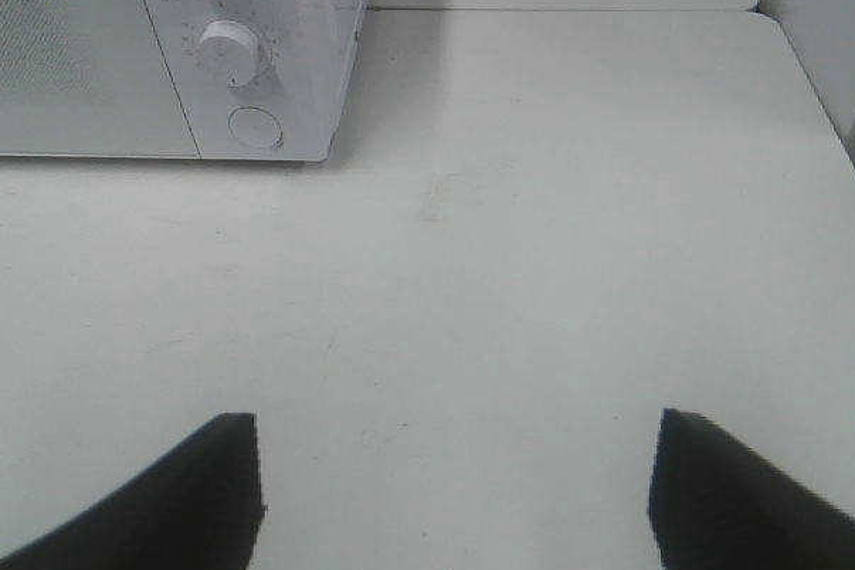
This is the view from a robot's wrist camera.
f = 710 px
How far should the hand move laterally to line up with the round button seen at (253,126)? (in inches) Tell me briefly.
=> Something like 5.2 in to the left.
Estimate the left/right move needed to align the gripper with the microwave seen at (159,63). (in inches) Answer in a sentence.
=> That's 7.2 in to the left.
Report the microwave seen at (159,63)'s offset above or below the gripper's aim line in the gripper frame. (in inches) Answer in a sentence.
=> I'd say 1.5 in up.
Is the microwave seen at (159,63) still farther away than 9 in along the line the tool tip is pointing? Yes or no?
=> yes
